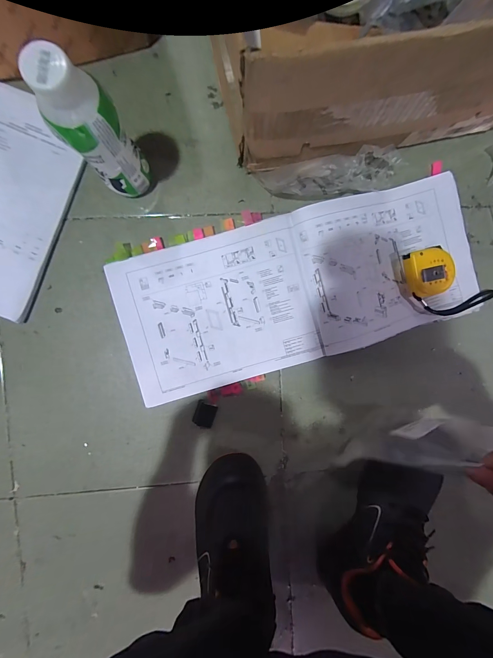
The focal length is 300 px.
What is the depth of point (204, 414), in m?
0.451
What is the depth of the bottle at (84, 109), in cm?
33.5
